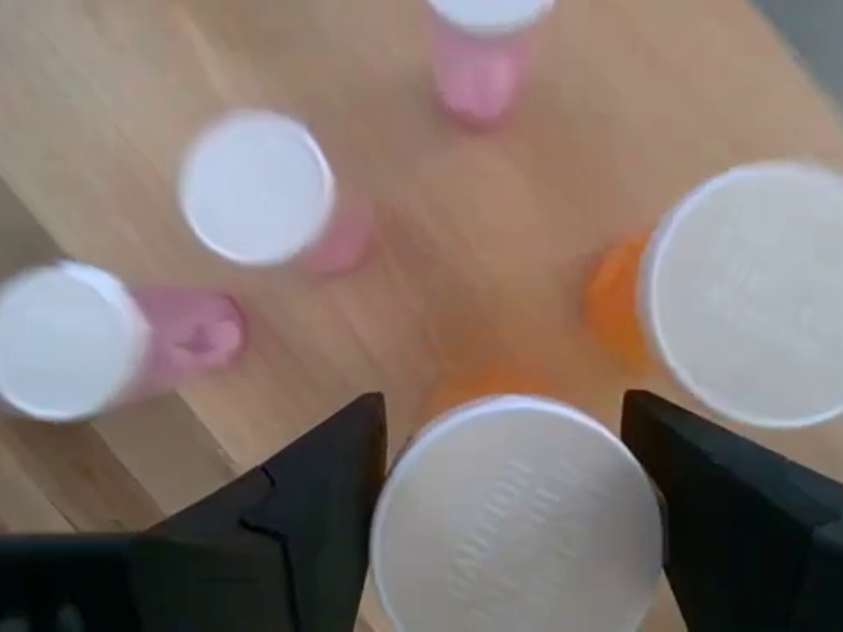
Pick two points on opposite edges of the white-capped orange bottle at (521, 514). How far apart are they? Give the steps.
Physical size ≈ 3.9 cm
Edge pixels: (374, 514), (659, 514)
Apparent size = 659 - 374 = 285 px
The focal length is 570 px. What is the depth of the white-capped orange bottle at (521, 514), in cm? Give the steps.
Depth = focal length · physical size / apparent size = 570 · 3.9 / 285 = 7.8 cm
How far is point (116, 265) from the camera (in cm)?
15.9
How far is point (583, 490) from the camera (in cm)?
7.8
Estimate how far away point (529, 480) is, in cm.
7.7
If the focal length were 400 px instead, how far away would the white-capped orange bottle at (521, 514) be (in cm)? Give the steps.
Depth = focal length · physical size / apparent size = 400 · 3.9 / 285 = 5.5 cm
